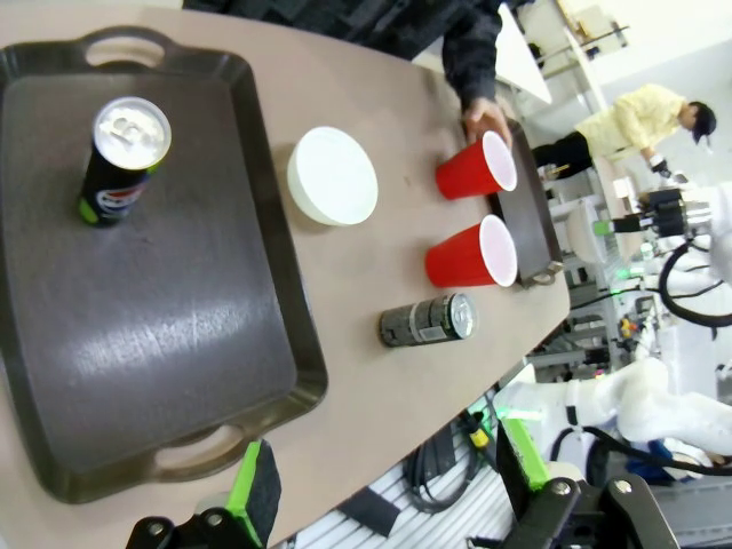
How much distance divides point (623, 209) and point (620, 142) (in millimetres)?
401

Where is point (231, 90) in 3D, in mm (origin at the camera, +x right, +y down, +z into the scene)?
(-148, -211, 411)

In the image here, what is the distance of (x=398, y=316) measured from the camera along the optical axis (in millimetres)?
482

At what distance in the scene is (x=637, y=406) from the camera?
0.704 meters

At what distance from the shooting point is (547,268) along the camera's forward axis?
931mm

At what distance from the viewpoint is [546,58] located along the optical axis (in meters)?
3.520

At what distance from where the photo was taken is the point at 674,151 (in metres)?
3.272

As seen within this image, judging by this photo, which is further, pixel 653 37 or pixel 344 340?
pixel 653 37

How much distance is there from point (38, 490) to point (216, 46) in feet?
1.573

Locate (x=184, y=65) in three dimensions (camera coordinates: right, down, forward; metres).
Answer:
(-0.189, -0.225, 0.365)

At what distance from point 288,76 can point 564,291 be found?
888 millimetres

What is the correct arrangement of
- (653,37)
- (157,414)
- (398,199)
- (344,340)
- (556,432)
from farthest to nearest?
1. (653,37)
2. (556,432)
3. (398,199)
4. (344,340)
5. (157,414)

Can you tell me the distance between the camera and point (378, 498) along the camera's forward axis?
2.018 feet

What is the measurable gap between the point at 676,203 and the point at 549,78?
378.2 centimetres

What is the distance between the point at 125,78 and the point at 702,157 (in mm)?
4676

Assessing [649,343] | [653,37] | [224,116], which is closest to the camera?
[224,116]

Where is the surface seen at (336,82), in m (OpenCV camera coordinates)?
(-0.040, -0.280, 0.541)

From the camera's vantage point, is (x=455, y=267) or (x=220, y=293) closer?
(x=220, y=293)

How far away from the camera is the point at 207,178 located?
0.376m

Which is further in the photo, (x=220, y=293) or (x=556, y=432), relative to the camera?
(x=556, y=432)

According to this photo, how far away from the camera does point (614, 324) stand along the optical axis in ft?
6.722

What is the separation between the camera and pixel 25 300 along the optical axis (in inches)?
9.49

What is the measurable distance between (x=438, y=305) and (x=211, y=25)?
0.423 m
